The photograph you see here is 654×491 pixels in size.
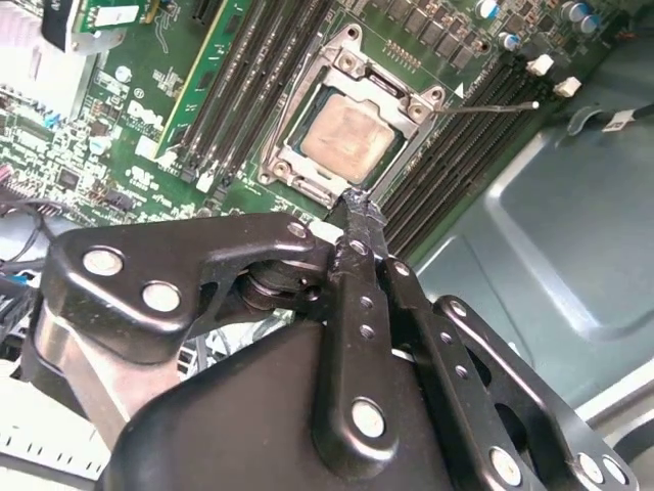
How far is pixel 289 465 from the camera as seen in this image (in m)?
0.06

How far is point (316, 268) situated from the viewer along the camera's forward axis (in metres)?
0.11

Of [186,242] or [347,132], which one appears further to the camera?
[347,132]

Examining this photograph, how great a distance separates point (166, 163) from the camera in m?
0.22

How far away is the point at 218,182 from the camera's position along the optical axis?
0.771 ft

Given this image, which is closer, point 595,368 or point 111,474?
point 111,474

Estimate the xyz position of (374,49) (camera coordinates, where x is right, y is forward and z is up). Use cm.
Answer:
(2.6, 21.0, 10.1)

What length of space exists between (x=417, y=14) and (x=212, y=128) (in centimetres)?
12.2

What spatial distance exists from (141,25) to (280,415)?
214 mm

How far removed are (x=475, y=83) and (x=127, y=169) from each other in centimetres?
20.8

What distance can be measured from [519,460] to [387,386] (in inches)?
0.98

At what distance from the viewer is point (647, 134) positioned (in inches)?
6.86

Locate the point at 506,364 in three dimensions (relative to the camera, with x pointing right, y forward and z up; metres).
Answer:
(0.045, 0.101, -0.030)

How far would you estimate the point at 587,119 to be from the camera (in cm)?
20.7

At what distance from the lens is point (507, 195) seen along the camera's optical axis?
9.39 inches

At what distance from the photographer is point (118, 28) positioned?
168 millimetres

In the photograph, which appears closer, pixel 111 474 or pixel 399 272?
pixel 111 474

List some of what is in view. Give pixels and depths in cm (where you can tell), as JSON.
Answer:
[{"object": "chip", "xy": [347, 133], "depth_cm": 22.5}, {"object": "thin wire lever", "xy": [496, 108]}]
